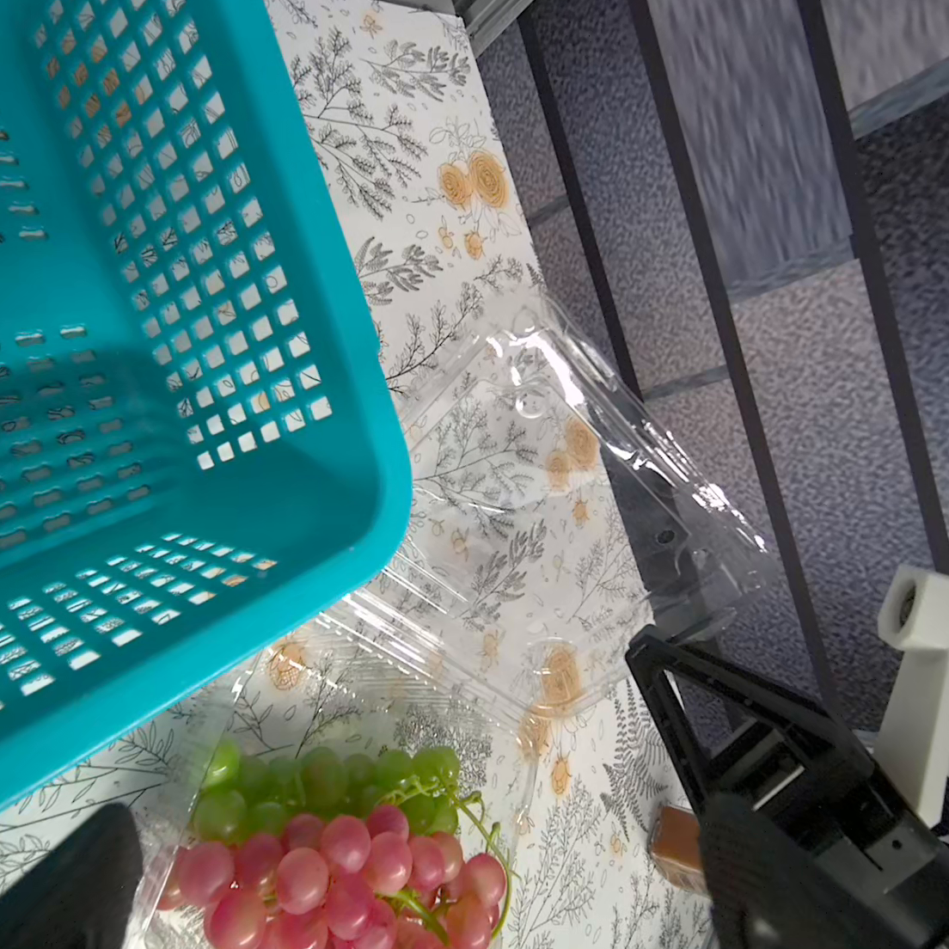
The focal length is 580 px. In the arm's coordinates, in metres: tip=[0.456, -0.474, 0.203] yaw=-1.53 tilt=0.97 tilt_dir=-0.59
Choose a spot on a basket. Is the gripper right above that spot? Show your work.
Basket: at (364, 483)
Going straight down, the gripper lands at: (113, 731)
Offset right in the picture ≈ 0.040 m
Offset up in the picture ≈ 0.077 m
Picture right, in the arm's axes = (cos(yaw), sin(yaw)) = (cos(-1.53), sin(-1.53)) = (0.041, -0.999)
Picture up, in the arm's axes = (-sin(yaw), cos(yaw)) = (0.999, 0.041)
Move = offset right × picture right + offset up × picture up = 0.040 × (0.041, -0.999) + 0.077 × (0.999, 0.041) = (0.079, -0.037) m
Goal = tip + move = (0.456, -0.474) + (0.079, -0.037) = (0.535, -0.511) m
Distance to move = √(0.079² + (-0.037)²) = 0.087 m
Lined up (within 0.02 m)? 0.087 ≥ 0.02, so no
